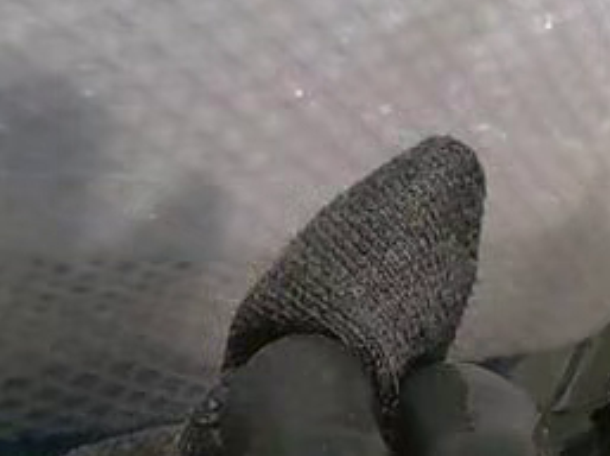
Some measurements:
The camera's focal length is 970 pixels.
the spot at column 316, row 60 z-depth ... 8.1 inches
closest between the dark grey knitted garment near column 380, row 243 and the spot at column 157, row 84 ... the dark grey knitted garment near column 380, row 243
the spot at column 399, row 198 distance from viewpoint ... 3.8 inches
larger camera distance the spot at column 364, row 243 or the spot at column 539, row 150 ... the spot at column 539, row 150
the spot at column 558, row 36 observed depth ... 9.3 inches
